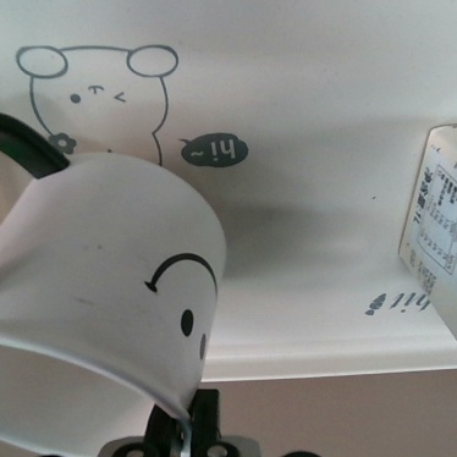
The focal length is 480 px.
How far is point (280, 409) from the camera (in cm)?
31.4
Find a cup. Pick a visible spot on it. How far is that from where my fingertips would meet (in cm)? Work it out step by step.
Where the fingertips would meet: pixel (189, 416), depth ≈ 16.4 cm
Cup: pixel (75, 326), depth ≈ 12.3 cm
Forward = object depth − fingertip depth = 12.3 − 16.4 = -4.1 cm
Right of the fingertips ≈ -2.7 cm
Down from the fingertips ≈ -3.9 cm
Total distance = √(forward² + right² + down²) = √((-4.1)² + (-2.7)² + (-3.9)²) = 6.3 cm
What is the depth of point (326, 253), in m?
0.238
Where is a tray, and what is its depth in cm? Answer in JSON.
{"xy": [286, 72], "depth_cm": 18.3}
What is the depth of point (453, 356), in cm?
28.6
